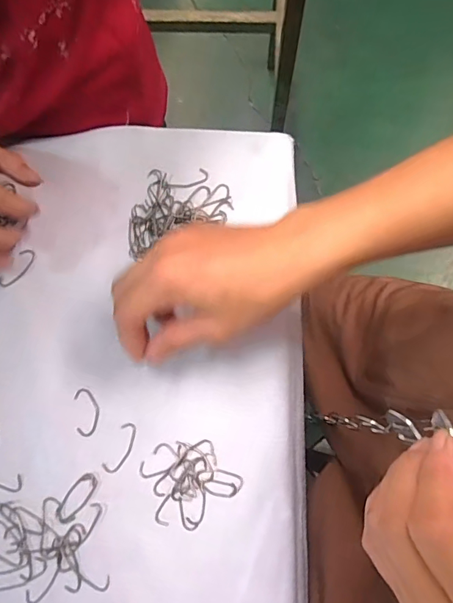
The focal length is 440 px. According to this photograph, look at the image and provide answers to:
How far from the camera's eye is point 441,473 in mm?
174

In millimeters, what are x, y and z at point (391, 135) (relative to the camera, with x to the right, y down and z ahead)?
(497, -501, 1364)

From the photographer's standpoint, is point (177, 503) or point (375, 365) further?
point (375, 365)

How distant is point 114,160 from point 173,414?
0.695 ft

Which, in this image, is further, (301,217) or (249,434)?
(249,434)

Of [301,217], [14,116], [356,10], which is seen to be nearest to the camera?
[301,217]

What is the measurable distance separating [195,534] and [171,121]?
3.875 ft

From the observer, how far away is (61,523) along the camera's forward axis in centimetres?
30.2

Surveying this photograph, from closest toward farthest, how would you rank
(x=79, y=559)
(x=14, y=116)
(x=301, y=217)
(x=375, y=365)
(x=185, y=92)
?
1. (x=301, y=217)
2. (x=79, y=559)
3. (x=14, y=116)
4. (x=375, y=365)
5. (x=185, y=92)

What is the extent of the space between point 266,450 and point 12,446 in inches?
7.31

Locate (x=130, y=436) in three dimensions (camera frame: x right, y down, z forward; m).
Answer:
(-0.070, 0.098, 0.317)

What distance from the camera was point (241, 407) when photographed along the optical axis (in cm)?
32.7

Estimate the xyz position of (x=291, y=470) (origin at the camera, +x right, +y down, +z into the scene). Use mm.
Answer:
(47, 122, 317)

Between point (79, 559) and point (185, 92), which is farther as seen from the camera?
point (185, 92)

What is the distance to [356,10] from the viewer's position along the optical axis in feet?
4.888

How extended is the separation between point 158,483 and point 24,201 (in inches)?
8.77

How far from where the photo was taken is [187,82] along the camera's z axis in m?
1.255

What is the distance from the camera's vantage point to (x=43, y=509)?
0.306 meters

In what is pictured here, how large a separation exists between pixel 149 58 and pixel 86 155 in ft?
0.377

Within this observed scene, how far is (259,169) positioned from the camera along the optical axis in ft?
1.220

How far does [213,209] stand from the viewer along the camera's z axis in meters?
0.360

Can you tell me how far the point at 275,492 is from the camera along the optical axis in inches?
12.08

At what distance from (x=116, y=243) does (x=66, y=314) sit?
2.74 inches
